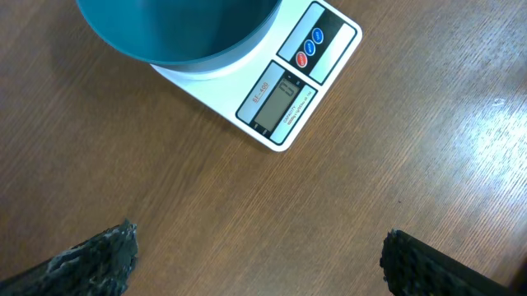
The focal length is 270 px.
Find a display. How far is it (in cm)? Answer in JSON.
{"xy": [284, 94], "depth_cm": 26.6}
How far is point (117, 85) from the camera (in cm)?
30.0
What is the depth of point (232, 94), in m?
0.266
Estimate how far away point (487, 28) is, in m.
0.274
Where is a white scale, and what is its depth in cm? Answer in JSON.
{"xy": [264, 91], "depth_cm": 26.6}
